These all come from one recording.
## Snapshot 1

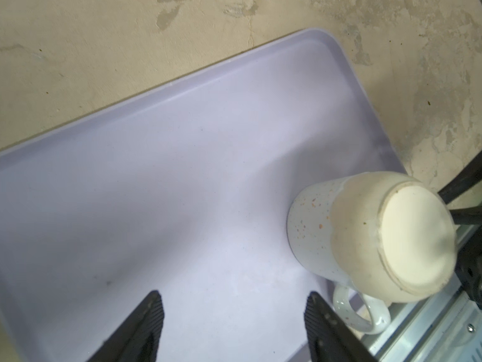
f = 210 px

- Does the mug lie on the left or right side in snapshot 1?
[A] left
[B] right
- [B] right
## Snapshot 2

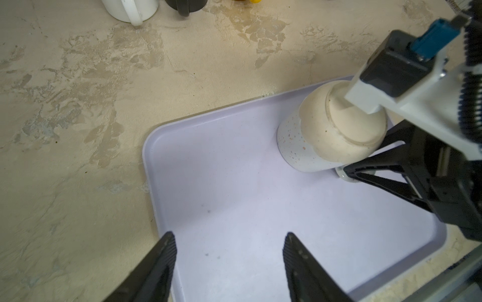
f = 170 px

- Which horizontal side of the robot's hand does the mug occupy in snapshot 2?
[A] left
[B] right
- [A] left
